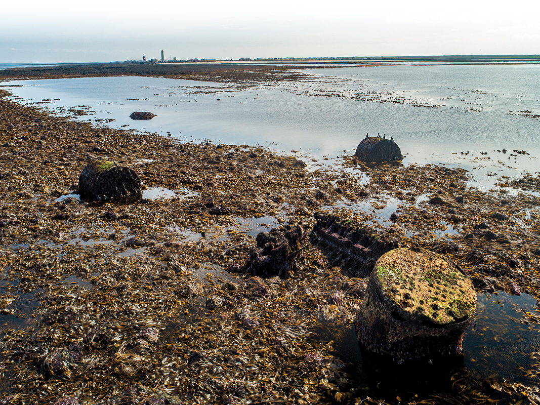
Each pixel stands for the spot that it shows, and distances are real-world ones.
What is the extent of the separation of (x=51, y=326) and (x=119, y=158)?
49.3 feet

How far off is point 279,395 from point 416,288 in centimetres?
326

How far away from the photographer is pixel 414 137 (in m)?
27.2

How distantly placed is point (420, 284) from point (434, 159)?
16891 mm

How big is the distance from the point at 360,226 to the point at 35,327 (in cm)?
899

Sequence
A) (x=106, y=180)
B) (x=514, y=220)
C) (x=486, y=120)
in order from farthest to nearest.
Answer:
1. (x=486, y=120)
2. (x=106, y=180)
3. (x=514, y=220)

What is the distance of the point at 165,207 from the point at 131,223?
1.72 m

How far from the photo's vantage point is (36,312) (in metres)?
7.55

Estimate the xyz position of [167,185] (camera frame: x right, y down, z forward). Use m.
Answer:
(-5.09, -0.87, 16.24)

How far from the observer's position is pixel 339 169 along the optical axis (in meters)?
19.1

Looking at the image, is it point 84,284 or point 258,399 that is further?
point 84,284

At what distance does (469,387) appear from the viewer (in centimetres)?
568

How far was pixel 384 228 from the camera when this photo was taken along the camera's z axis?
38.9 feet

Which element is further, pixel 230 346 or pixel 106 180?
pixel 106 180

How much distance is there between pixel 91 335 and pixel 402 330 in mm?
6309

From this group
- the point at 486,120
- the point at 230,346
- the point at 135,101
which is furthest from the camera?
the point at 135,101

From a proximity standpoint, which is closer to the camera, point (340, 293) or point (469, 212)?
point (340, 293)

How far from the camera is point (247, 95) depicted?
5874 centimetres

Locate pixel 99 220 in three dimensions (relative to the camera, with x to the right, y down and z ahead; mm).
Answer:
(-6402, 677, 12353)

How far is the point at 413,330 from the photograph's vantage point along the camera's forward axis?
5899 millimetres

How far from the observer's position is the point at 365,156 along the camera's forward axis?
2082 centimetres

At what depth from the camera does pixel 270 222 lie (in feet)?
40.6

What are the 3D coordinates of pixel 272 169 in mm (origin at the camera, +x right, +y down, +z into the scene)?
(164, -1904, 18785)
